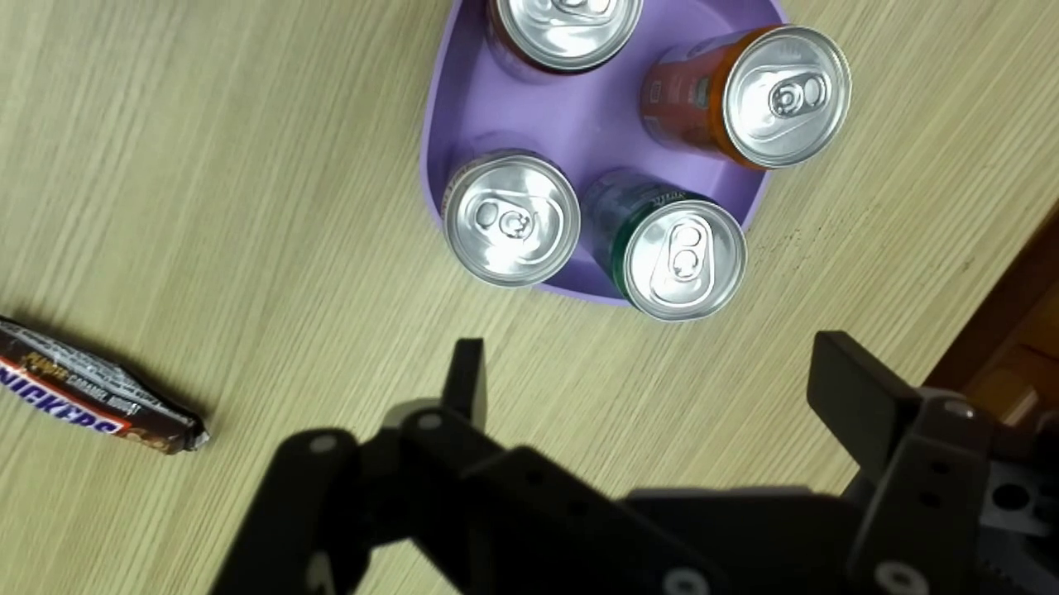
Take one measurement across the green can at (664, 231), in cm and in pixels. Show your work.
Actual size: about 5.3 cm
Endpoints: (636, 307), (681, 189)
Size in pixels = sqrt((681 - 636)^2 + (307 - 189)^2) = 126 px
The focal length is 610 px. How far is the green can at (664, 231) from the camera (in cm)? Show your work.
Depth = focal length * actual size / size in pixels = 610 * 5.3 / 126 = 25.7 cm
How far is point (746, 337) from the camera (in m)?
0.394
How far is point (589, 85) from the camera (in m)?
0.331
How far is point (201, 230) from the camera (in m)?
0.332
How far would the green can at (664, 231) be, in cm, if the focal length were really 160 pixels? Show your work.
Depth = focal length * actual size / size in pixels = 160 * 5.3 / 126 = 6.7 cm
